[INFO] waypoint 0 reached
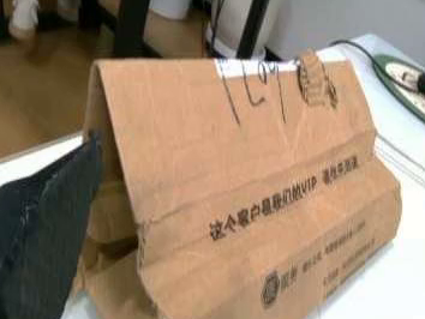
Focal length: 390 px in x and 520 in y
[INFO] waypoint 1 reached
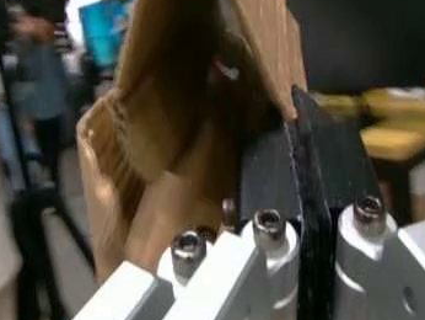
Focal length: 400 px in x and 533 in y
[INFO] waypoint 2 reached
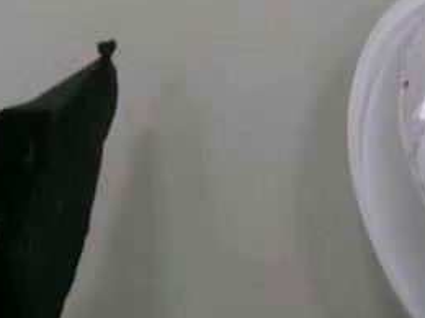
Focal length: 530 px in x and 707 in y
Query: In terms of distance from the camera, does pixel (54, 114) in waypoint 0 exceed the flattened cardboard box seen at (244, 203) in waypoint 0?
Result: yes
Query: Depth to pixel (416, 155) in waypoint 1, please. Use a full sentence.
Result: The estimated depth of pixel (416, 155) in waypoint 1 from the camera is 41.5in.
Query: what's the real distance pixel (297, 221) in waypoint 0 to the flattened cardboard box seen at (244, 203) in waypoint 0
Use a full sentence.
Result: Going straight from pixel (297, 221) in waypoint 0 to the flattened cardboard box seen at (244, 203) in waypoint 0 covers 1.4in.
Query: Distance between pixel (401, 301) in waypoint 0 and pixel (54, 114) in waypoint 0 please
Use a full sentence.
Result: Taking depth into account, pixel (401, 301) in waypoint 0 and pixel (54, 114) in waypoint 0 are 60.8in apart.
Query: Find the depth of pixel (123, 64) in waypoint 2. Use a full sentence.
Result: The camera depth at pixel (123, 64) in waypoint 2 is 6.3in.
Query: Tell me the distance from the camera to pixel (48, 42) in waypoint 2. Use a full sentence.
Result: Relative to the camera, pixel (48, 42) in waypoint 2 sits at a depth of 6.5in.
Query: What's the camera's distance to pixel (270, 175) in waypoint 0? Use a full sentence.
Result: In camera coordinates, pixel (270, 175) in waypoint 0 has a depth of 8.3in.
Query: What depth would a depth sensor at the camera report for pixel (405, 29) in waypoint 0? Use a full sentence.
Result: The distance between the lens and pixel (405, 29) in waypoint 0 is 85.9in.
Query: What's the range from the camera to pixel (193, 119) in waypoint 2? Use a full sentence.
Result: Pixel (193, 119) in waypoint 2 has a depth from the camera of 5.9in.
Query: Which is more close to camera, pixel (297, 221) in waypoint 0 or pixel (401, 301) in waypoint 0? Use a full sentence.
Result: Checking pixel (297, 221) in waypoint 0 against pixel (401, 301) in waypoint 0, the one with less depth is pixel (297, 221) in waypoint 0.
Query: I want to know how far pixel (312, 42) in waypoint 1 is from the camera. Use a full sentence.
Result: The camera sees pixel (312, 42) in waypoint 1 at a depth of 54.4in.
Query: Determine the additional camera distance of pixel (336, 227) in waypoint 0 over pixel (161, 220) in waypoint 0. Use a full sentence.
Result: Subtracting the depth of pixel (161, 220) in waypoint 0 from that of pixel (336, 227) in waypoint 0 gives 2.4in.
